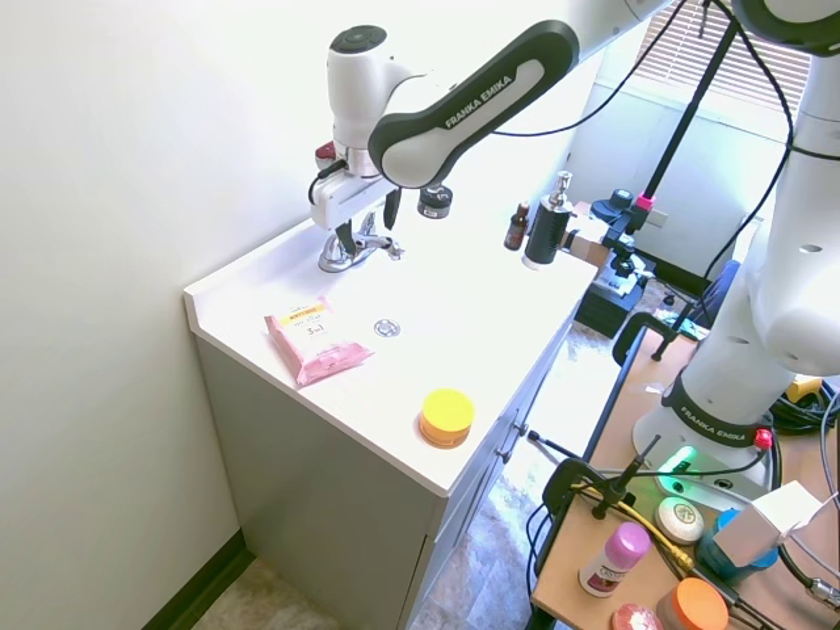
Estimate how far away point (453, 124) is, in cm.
55.7
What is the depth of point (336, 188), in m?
0.728
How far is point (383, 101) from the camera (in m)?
0.649
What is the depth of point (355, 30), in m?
0.624
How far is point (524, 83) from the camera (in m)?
0.521
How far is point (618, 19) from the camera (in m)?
0.496
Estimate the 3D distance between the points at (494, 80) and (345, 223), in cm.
35.6
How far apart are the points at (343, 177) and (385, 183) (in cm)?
8.9
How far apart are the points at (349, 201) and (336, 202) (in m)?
0.024
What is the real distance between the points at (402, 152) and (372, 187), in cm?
20.9
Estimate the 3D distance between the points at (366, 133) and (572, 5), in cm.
29.1
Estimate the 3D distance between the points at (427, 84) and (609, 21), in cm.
21.1
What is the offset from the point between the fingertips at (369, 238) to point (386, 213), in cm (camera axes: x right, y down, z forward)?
3.0, -4.1, -1.1
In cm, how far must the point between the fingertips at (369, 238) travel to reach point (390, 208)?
6.7
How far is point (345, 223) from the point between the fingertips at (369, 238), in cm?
9.9
